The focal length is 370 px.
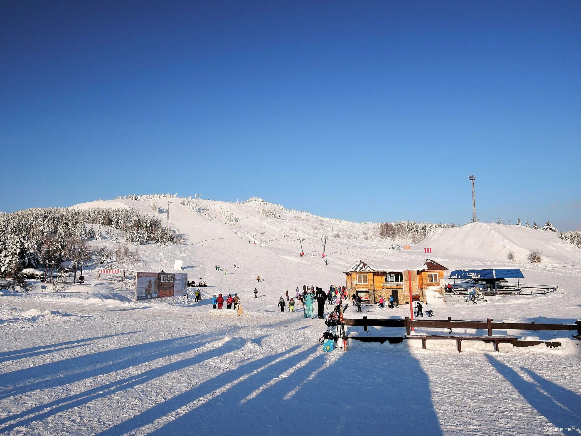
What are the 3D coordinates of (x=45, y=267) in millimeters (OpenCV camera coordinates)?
(-30228, 6062, 45531)

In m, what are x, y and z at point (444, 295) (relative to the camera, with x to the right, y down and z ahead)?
(13.20, 6.61, 31.58)

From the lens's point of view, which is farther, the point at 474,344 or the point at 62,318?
the point at 62,318

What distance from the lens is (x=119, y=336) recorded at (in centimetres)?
1245

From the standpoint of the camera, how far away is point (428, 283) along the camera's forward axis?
34875 millimetres

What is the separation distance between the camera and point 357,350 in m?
12.0

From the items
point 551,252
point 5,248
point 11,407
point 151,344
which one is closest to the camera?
point 11,407

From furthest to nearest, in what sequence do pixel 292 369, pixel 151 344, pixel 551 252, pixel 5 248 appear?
pixel 551 252, pixel 5 248, pixel 151 344, pixel 292 369

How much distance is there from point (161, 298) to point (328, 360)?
23.6 m

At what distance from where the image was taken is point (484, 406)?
6707 mm

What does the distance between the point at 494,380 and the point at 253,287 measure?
35.1 metres

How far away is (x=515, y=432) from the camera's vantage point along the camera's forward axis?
5.58m

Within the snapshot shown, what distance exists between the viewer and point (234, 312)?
23375 mm

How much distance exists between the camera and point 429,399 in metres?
7.08

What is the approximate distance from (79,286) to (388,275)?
95.1 feet

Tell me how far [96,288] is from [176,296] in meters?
7.96

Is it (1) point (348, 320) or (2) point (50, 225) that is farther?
(2) point (50, 225)

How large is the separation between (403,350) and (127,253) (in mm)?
56226

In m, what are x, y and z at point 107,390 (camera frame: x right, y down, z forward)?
(-3.39, 3.18, 6.82)

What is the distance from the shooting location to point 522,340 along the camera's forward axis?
11.2 meters

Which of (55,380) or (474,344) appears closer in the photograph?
(55,380)

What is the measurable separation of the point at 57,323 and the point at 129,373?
30.1ft

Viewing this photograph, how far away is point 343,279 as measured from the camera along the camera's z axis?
4766cm
